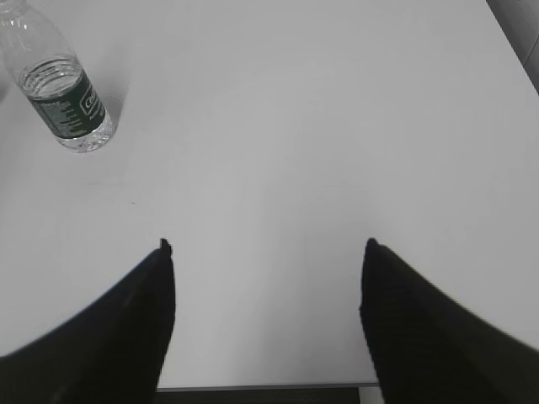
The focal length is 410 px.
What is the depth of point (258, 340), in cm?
33.6
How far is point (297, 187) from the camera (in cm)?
42.4
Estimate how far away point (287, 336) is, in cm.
33.7
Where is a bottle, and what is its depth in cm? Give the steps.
Pixel: (59, 89)
Endpoints: (24, 94), (75, 54)
Size in the image = √((75 - 24)² + (94 - 54)²) = 65 px
Physical size ≈ 5.9 cm
Depth = focal length × physical size / size in the image = 410 × 5.9 / 65 = 37.2 cm
